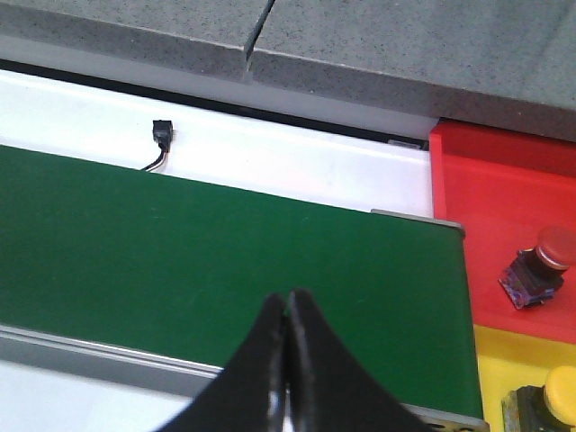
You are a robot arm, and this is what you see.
The camera is separated from the spot at (566,325) by 394 millimetres.
The spot at (340,409) lies at roughly 65 millimetres from the camera.
Of the spot at (346,181) and the spot at (74,324), the one in front from the camera's view is the spot at (74,324).
The extra depth of the spot at (48,84) over the spot at (120,333) is 263 millimetres.
The spot at (33,263) is at a depth of 312 millimetres.
